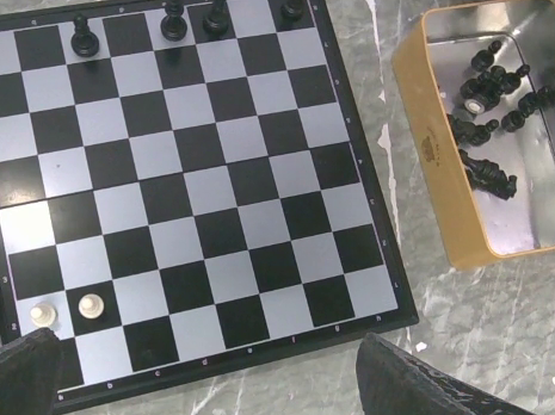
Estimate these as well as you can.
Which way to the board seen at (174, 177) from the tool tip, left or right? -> Left!
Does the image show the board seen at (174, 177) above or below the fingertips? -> The board seen at (174, 177) appears above the fingertips in the image.
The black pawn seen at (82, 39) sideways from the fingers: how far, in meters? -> 0.10 m left or so.
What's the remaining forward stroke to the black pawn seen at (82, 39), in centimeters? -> Around 28 cm forward.
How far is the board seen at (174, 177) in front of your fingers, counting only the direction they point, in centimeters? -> It's 20 cm.
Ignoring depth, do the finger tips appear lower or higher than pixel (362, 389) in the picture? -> In the picture, the finger tips appear higher than pixel (362, 389).
